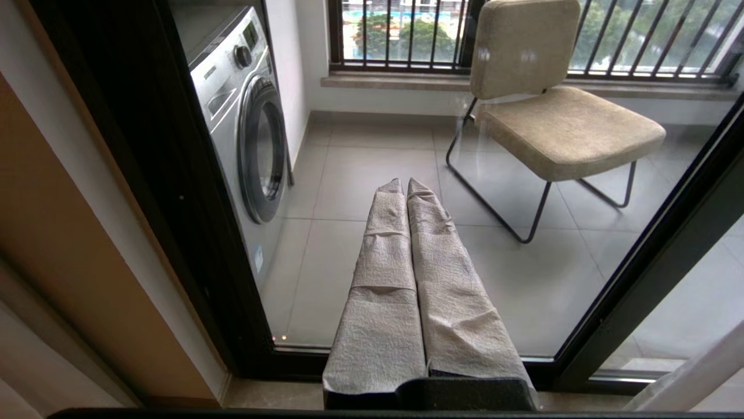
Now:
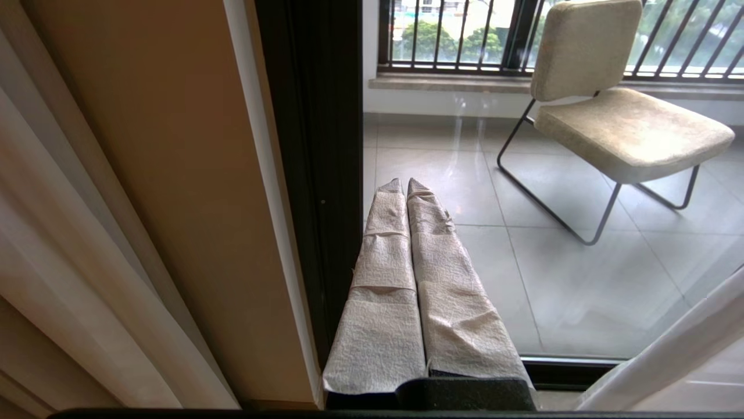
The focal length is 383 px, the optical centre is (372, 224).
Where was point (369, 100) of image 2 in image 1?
[321, 98]
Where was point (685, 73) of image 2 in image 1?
[635, 72]
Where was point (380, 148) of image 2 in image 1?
[331, 147]
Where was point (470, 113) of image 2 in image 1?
[422, 112]
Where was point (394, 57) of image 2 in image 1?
[346, 55]
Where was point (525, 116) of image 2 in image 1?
[469, 114]
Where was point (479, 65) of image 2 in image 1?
[431, 63]
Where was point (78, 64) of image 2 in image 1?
out of view
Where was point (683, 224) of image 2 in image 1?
[623, 222]
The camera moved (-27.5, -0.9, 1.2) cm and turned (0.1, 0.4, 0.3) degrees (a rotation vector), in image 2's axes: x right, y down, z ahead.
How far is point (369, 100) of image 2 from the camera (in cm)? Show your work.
In image 1: (321, 98)
Lens distortion: small
Corrected for the turn = (321, 98) rotated by (-0.1, -0.4, -0.3) degrees = (318, 99)
Disparity in x = 318 - 369 = -51 px
Pixels from centre = 318 - 372 = -54 px
Depth = (focal length * move right - pixels from centre * move ahead) / disparity = (383 * (-27.5) - (-54) * 1.2) / (-51) = (-10532.5 - (-64.8)) / (-51) = -10467.7 / (-51) = 205.2 cm
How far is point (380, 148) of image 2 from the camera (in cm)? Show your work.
In image 1: (331, 147)
Lens distortion: small
Corrected for the turn = (331, 147) rotated by (-0.1, -0.4, -0.3) degrees = (328, 148)
Disparity in x = 328 - 380 = -52 px
Pixels from centre = 328 - 372 = -44 px
Depth = (focal length * move right - pixels from centre * move ahead) / disparity = (383 * (-27.5) - (-44) * 1.2) / (-52) = (-10532.5 - (-52.8)) / (-52) = -10479.7 / (-52) = 201.5 cm
